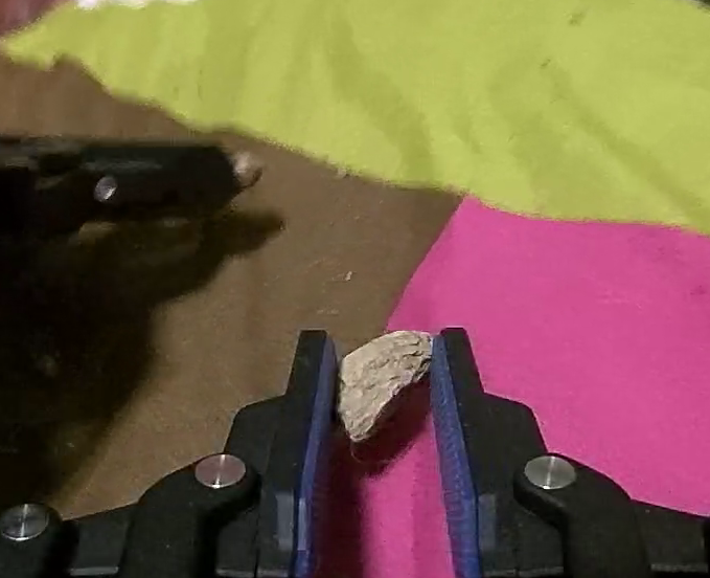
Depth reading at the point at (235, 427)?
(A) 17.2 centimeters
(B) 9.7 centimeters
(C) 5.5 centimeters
(B)
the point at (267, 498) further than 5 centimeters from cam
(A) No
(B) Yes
(B)
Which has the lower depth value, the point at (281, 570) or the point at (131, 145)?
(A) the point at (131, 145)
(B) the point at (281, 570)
(B)
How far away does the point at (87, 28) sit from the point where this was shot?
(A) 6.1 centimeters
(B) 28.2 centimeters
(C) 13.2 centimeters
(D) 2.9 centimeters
(B)
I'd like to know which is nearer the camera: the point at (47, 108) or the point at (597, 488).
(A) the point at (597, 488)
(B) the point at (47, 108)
(A)
